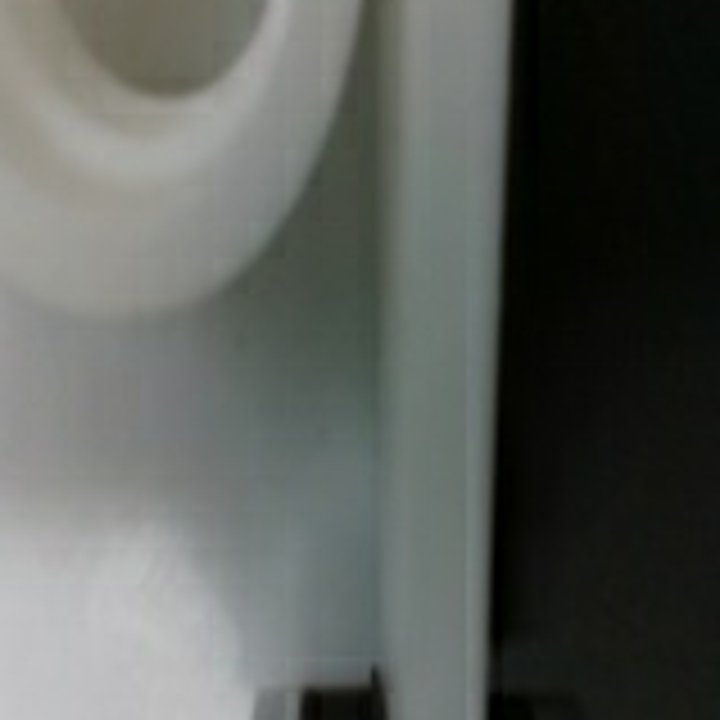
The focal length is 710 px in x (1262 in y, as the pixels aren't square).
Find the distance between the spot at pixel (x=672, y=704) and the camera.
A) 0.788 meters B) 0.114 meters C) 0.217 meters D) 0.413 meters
B)
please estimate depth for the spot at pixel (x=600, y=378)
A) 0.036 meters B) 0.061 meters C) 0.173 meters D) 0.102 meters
D)
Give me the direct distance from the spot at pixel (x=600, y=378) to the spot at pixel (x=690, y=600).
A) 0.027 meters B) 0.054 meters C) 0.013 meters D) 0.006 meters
A)
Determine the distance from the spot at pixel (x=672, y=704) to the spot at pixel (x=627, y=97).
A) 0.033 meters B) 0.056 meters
B)
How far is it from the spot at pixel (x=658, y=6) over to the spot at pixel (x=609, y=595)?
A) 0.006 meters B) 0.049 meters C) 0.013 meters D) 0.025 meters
B)
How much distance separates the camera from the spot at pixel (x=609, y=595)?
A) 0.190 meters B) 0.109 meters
B)
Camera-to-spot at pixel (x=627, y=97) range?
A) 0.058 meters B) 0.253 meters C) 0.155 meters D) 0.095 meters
D)
